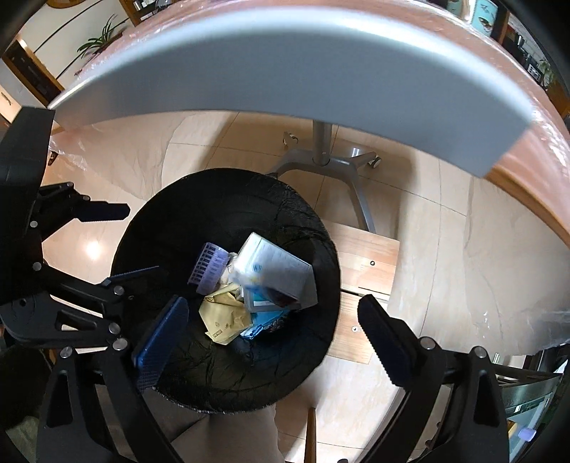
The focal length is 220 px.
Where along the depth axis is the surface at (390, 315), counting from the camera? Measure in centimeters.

about 73.0 centimetres

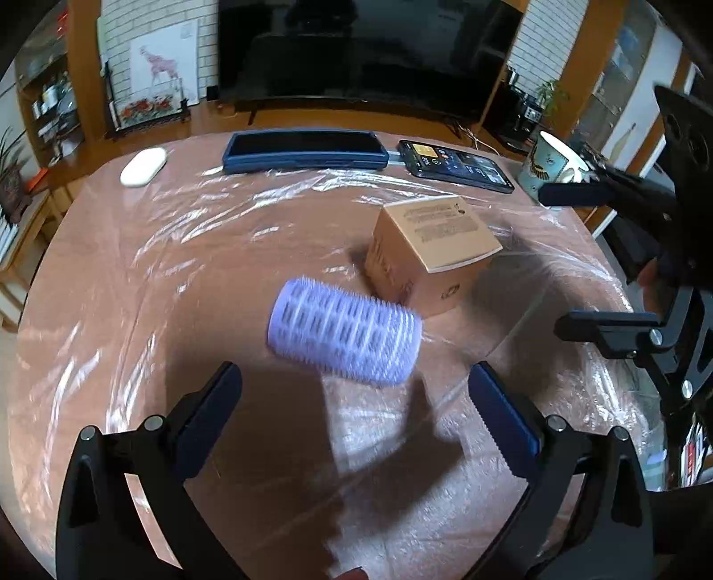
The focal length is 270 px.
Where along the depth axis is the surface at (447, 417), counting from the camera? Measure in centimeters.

about 13.8 centimetres

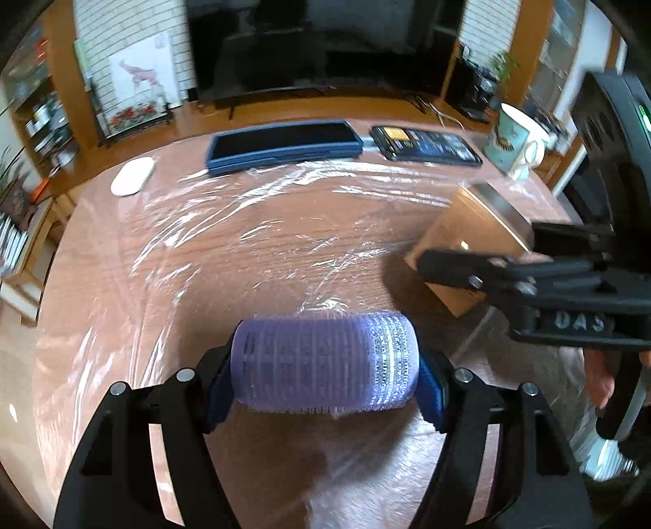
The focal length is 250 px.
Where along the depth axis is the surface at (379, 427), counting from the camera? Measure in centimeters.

about 11.9 centimetres

